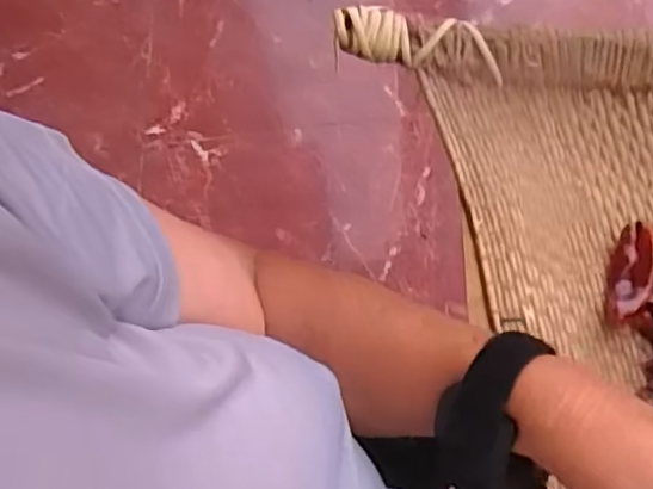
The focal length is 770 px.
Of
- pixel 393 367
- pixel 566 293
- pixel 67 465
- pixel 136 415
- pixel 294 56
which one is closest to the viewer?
pixel 67 465

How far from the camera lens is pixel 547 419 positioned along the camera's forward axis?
0.28m

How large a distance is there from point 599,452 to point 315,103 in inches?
36.56

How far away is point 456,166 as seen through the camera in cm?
47.8

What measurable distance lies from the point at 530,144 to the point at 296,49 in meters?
0.75

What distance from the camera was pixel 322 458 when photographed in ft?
0.94

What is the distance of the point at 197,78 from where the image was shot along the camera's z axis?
1.17 metres

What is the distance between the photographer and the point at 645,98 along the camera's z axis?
495 millimetres

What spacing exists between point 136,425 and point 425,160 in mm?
883

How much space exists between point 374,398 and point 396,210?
2.360 ft

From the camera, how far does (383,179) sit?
107.3 centimetres

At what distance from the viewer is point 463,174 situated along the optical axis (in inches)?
18.67

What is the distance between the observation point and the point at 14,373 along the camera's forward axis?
21.9 centimetres

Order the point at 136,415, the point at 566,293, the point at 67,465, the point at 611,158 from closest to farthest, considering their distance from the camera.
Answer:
the point at 67,465 → the point at 136,415 → the point at 566,293 → the point at 611,158

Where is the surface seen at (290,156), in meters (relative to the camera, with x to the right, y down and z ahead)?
(-0.052, -0.129, 1.132)

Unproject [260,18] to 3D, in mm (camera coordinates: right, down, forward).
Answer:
(-104, -359, 1224)

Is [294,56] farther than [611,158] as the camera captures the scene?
Yes

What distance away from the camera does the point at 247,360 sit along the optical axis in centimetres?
29.0

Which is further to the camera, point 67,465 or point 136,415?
point 136,415

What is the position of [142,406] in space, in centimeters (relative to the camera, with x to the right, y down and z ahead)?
(-5.7, 5.1, 24.3)

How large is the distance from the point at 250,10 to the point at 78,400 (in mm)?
1092

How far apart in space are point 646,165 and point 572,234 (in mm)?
79
